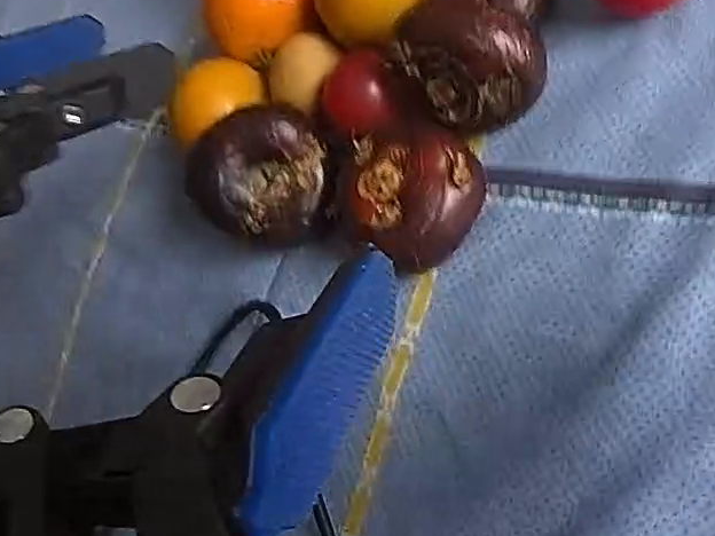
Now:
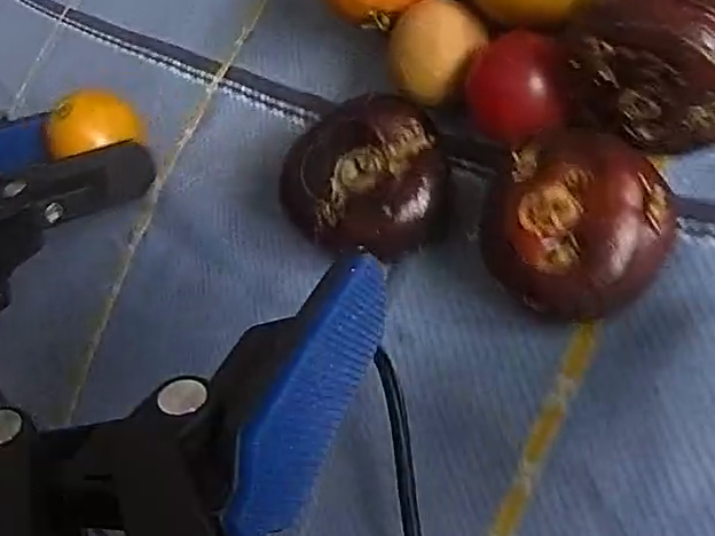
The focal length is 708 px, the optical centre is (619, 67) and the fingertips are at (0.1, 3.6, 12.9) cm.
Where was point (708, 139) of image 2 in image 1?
[502, 115]
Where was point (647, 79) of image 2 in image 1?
[440, 70]
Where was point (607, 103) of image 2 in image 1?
[423, 96]
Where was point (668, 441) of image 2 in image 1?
[493, 369]
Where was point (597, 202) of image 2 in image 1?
[413, 171]
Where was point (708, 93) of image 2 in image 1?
[490, 75]
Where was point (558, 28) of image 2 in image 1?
[386, 42]
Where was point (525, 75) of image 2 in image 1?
[365, 83]
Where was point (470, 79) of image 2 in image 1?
[326, 93]
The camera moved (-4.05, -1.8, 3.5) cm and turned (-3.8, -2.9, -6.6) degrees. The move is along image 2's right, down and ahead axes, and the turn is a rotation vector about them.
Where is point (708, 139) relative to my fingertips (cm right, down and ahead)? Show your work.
In image 1: (502, 115)
Lens distortion: small
Without the rotation = (502, 115) rotated by (3.8, 2.9, 6.6) degrees = (537, 56)
Parallax in x = 537 − 708 = -171 px
Pixels from centre = 537 − 619 = -82 px
Depth = (focal length × move right − pixels from centre × move ahead) ÷ parallax = (708 × (-4.05) − (-82) × 3.5) ÷ (-171) = (-2867.4 − (-287)) ÷ (-171) = -2580.4 ÷ (-171) = 15.1 cm
Right of the camera = (x − centre x) × depth ÷ focal length = (708 − 619) × 15.1 ÷ 708 = 1.9 cm
Down from the camera = (y − centre y) × depth ÷ focal length = (139 − 67) × 15.1 ÷ 708 = 1.5 cm
Offset = (right, down, depth) − fingertips = (1.9, 1.5, 15.1) − (0.1, 3.6, 12.9) = (1.8, -2.1, 2.2) cm
If I closed now, would that point be between the fingertips? no
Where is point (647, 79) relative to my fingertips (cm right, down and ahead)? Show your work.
In image 1: (440, 70)
Lens distortion: small
Without the rotation = (440, 70) rotated by (3.8, 2.9, 6.6) degrees = (481, 5)
Parallax in x = 481 − 647 = -166 px
Pixels from centre = 481 − 619 = -138 px
Depth = (focal length × move right − pixels from centre × move ahead) ÷ parallax = (708 × (-4.05) − (-138) × 3.5) ÷ (-166) = (-2867.4 − (-483)) ÷ (-166) = -2384.4 ÷ (-166) = 14.4 cm
Right of the camera = (x − centre x) × depth ÷ focal length = (647 − 619) × 14.4 ÷ 708 = 0.6 cm
Down from the camera = (y − centre y) × depth ÷ focal length = (79 − 67) × 14.4 ÷ 708 = 0.2 cm
Offset = (right, down, depth) − fingertips = (0.6, 0.2, 14.4) − (0.1, 3.6, 12.9) = (0.5, -3.4, 1.5) cm
If I closed now, would that point be between the fingertips? no
